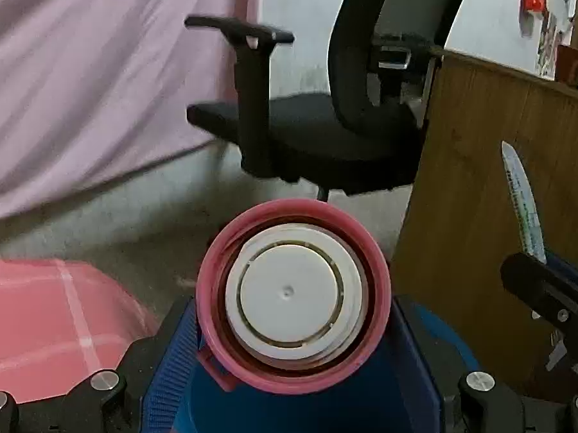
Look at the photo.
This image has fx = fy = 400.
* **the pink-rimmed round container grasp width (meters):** 0.058
